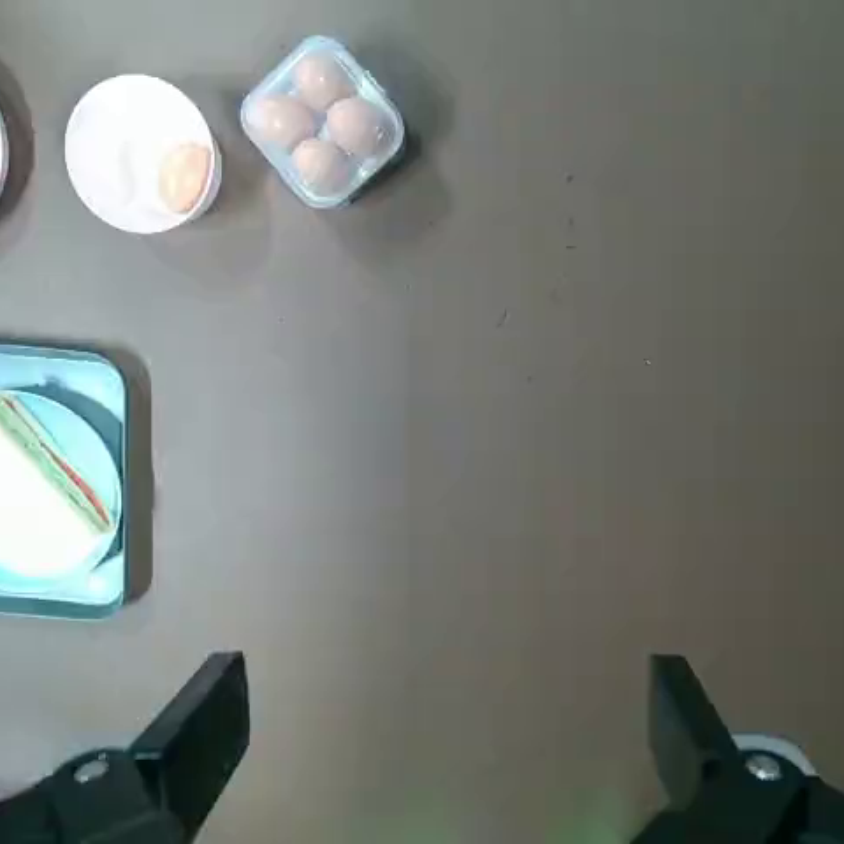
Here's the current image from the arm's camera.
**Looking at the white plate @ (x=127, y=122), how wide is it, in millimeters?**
About 119 millimeters.

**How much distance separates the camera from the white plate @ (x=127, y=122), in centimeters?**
About 55.3 centimeters.

